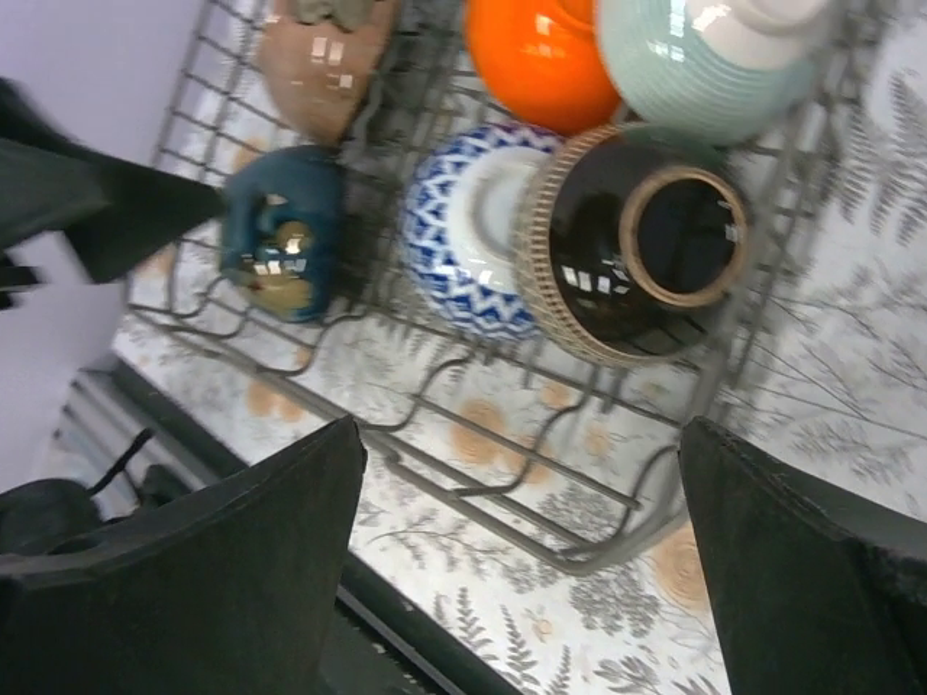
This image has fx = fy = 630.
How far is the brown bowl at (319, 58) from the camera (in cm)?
39.1
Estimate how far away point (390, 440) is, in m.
0.417
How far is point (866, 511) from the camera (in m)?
0.088
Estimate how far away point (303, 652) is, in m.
0.111
